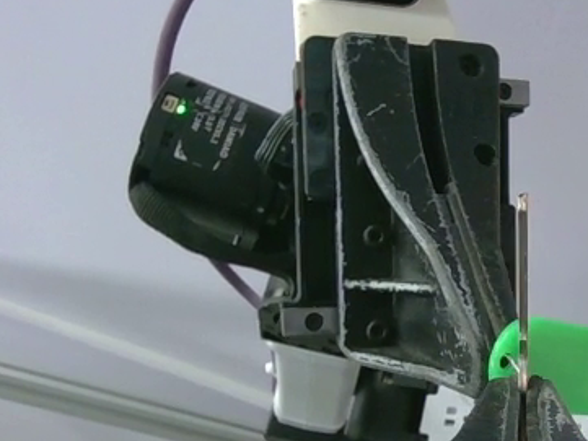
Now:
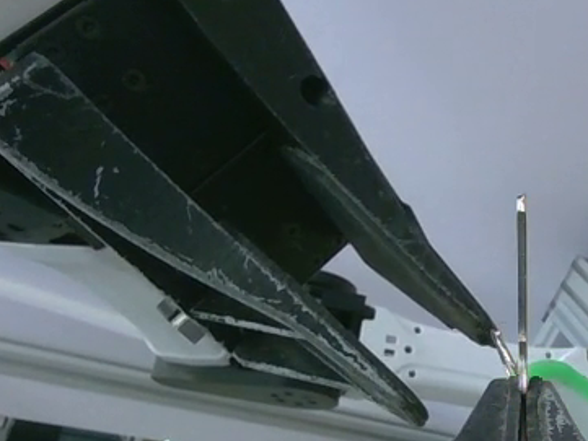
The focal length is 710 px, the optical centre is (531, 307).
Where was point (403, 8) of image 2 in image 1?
hidden
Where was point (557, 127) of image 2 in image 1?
out of view
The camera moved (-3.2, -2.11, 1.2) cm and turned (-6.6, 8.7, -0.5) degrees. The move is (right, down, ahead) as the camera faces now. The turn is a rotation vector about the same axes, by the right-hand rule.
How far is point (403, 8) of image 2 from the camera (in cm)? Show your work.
Match in image 1: hidden, so can't triangulate
Depth ≈ 70.3 cm
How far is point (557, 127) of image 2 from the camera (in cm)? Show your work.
Match in image 1: out of view, so can't triangulate
Depth ≈ 81.7 cm
